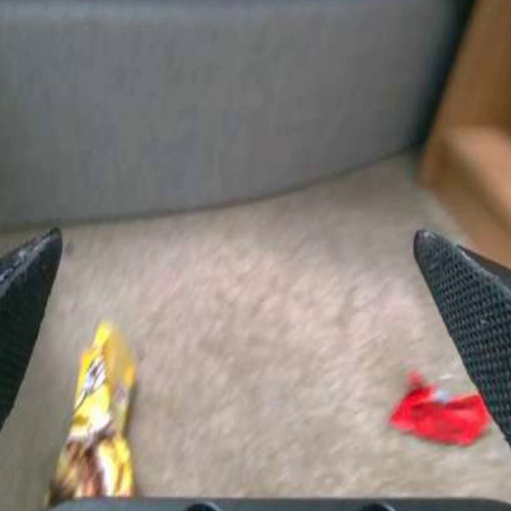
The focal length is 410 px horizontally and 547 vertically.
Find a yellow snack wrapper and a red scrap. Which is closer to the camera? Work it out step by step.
Yellow snack wrapper: at (99, 423), depth: about 29.0 cm
Red scrap: at (440, 414), depth: about 35.7 cm
Compare the depths: 29.0 < 35.7
Closer: yellow snack wrapper
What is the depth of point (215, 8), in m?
0.373
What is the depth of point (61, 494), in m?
0.271
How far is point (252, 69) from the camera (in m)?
0.403
